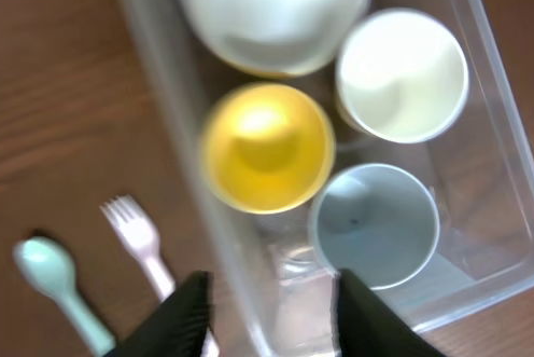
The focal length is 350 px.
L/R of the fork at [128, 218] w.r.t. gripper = left
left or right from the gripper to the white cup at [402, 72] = right
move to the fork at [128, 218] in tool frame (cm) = left: 11.6, then down: 10.1, then forward: 17.7
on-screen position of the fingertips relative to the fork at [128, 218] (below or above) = below
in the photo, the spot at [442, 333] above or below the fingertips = below
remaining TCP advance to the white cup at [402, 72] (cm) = 18.8
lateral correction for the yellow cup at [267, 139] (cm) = right: 0.3
